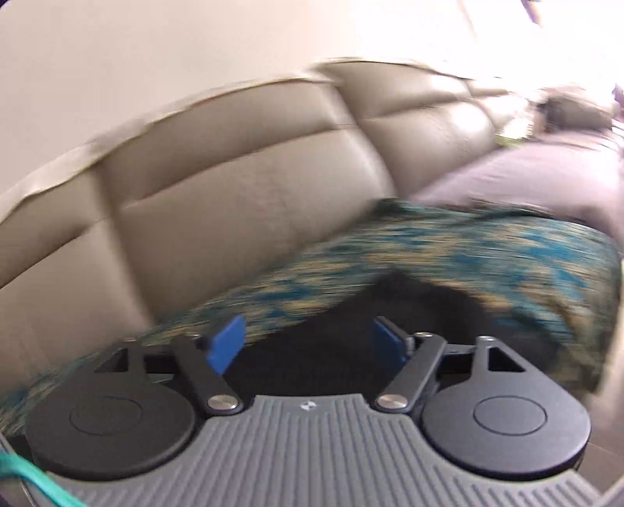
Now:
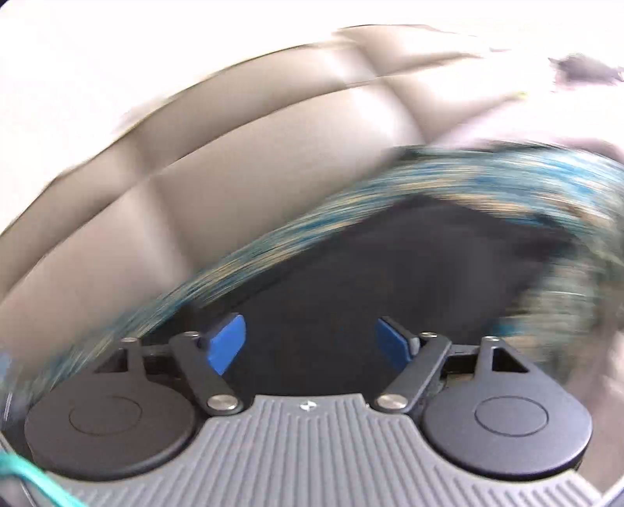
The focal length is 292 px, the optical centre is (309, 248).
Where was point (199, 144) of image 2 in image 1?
[167, 184]
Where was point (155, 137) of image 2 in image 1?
[122, 170]
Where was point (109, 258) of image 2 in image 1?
[70, 297]
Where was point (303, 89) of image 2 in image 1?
[281, 130]
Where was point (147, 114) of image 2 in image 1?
[117, 144]
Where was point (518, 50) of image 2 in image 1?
[507, 94]
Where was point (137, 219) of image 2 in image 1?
[99, 260]
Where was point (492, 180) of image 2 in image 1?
[474, 267]
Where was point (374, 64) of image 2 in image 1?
[358, 106]
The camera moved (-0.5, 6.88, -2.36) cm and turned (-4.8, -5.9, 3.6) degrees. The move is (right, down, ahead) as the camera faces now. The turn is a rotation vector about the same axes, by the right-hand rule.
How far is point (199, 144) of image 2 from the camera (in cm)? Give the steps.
Match in image 1: (167, 184)
Lens distortion: too large to triangulate
Depth ≈ 60.1 cm
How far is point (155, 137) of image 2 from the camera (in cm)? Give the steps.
Match in image 1: (122, 170)
Lens distortion: too large to triangulate
Depth ≈ 58.1 cm
